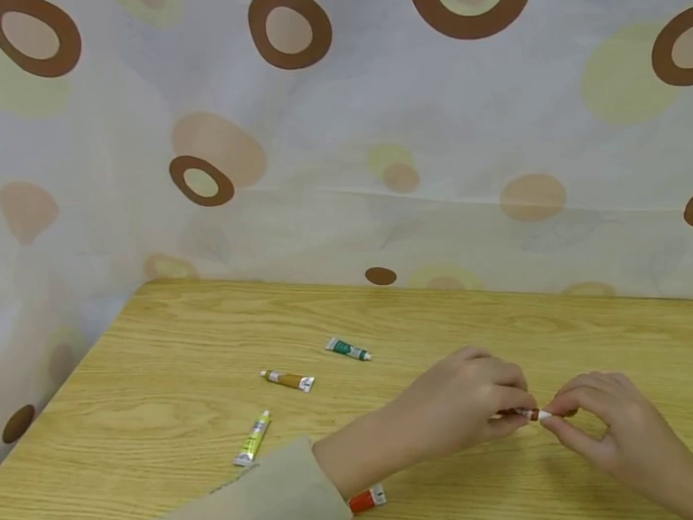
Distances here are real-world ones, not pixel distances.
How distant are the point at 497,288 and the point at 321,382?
0.884 ft

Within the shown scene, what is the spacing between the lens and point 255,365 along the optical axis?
0.616m

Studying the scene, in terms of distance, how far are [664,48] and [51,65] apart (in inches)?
21.01

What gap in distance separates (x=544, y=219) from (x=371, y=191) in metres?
0.205

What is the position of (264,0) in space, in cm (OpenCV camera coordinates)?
(-6.5, -23.9, 43.2)

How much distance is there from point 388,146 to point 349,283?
25.5 cm

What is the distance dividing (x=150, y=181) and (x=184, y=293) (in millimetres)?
195

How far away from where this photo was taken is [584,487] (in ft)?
1.448

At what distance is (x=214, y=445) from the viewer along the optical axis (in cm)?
54.7

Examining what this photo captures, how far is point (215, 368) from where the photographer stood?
0.623 m

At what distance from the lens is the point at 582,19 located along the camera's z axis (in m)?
0.381

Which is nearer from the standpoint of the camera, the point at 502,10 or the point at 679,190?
the point at 502,10

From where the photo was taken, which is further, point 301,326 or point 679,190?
point 301,326

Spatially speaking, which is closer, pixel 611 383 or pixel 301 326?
pixel 611 383

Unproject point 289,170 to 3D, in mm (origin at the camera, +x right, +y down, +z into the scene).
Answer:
(-59, -109, 566)

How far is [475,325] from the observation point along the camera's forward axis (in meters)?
0.616

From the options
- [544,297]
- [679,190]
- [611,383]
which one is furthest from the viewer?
[544,297]

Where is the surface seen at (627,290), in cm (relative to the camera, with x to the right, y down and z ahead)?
(37.9, 4.6, 60.3)

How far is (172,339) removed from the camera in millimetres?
672

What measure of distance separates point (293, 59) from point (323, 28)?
0.042m

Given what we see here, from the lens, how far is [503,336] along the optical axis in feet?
1.944

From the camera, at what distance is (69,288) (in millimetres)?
657

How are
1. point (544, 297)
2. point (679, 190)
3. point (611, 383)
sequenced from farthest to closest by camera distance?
point (544, 297), point (679, 190), point (611, 383)
